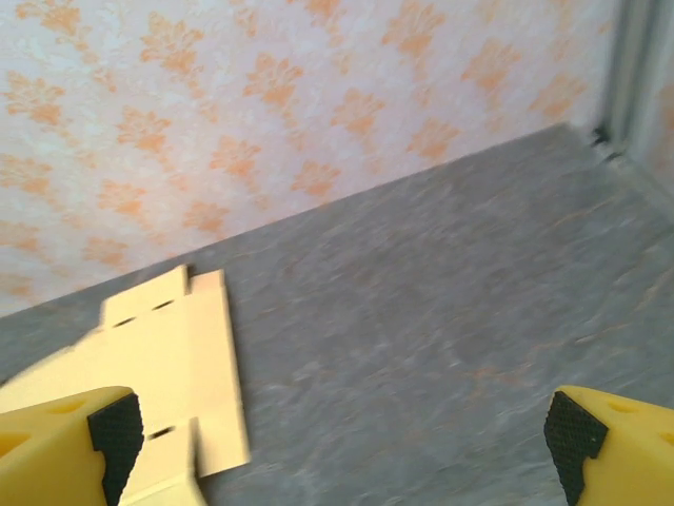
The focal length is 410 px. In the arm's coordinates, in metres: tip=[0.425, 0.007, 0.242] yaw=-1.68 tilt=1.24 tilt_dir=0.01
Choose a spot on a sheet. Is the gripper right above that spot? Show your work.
Sheet: at (158, 353)
Going straight down, the gripper lands: below the image
Gap right in the image ≈ -0.251 m
Gap up in the image ≈ 0.162 m
Image right, in the arm's axes = (cos(yaw), sin(yaw)) = (cos(-1.68), sin(-1.68)) = (-0.109, -0.994)
Image up, in the arm's axes = (-sin(yaw), cos(yaw)) = (0.994, -0.109)
Move = gap right × image right + gap up × image up = -0.251 × (-0.109, -0.994) + 0.162 × (0.994, -0.109) = (0.188, 0.232) m
Target = tip + move = (0.425, 0.007) + (0.188, 0.232) = (0.613, 0.239) m
Length of the move = √(0.188² + 0.232²) = 0.299 m
Lined up (within 0.02 m)? 0.299 ≥ 0.02, so no
